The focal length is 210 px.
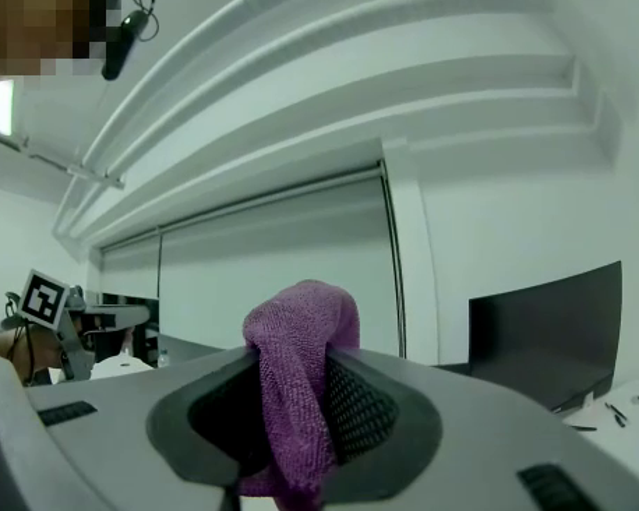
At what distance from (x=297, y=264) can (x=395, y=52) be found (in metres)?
1.045

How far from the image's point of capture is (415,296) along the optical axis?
2.131 ft

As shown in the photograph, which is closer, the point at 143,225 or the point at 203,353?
the point at 203,353

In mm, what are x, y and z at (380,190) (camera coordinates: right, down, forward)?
(281, -292, 926)

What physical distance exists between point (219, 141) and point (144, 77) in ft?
1.557

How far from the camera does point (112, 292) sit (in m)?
1.756

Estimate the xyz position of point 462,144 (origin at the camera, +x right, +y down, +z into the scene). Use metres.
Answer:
(0.539, -0.395, 0.649)

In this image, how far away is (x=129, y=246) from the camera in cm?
167.7

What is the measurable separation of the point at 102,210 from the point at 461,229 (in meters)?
2.723

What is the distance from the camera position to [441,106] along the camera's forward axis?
67.4 centimetres

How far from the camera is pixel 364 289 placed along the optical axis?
0.915 metres

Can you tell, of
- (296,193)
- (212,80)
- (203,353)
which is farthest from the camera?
(296,193)

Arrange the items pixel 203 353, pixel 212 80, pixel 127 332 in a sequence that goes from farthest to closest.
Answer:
pixel 203 353 > pixel 212 80 > pixel 127 332

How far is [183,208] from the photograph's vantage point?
1192mm

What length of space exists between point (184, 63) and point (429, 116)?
927 millimetres

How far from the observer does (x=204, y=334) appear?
1.197 meters

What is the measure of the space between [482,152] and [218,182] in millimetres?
1197

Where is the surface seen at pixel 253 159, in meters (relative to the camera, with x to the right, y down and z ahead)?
(-0.319, -0.465, 0.930)

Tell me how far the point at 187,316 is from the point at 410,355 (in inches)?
53.00

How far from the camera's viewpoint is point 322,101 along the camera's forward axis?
0.754 metres

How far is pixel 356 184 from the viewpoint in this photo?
96.6cm

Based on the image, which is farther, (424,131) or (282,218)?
(282,218)
